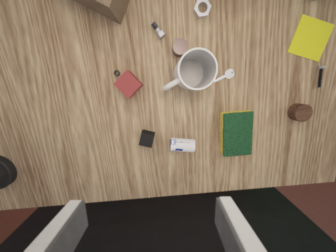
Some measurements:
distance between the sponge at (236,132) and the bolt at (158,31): 0.30 m
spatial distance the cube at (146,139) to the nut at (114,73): 0.17 m
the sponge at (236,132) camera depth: 0.41 m
